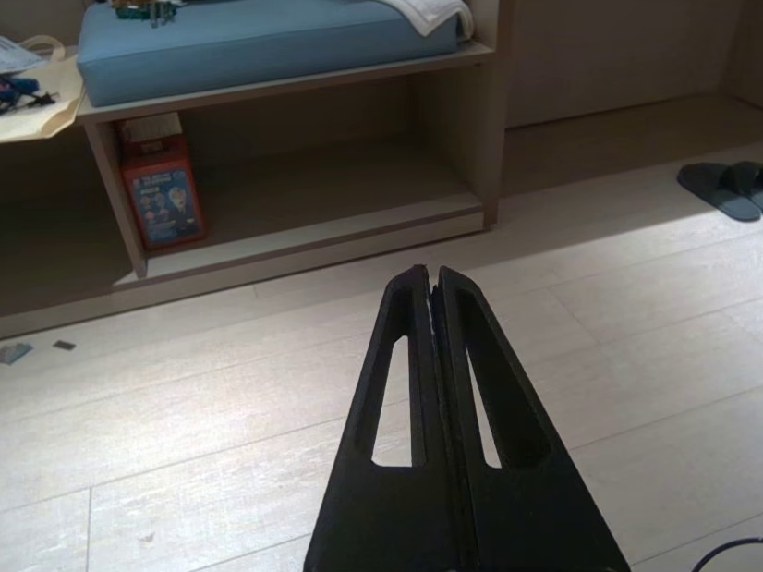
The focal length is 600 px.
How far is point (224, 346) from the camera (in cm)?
118.0
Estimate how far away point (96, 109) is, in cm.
104.0
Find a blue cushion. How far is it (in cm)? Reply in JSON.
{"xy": [268, 33], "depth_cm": 108.0}
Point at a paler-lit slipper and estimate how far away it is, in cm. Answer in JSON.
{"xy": [707, 178], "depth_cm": 157.3}
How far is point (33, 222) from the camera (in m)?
1.43
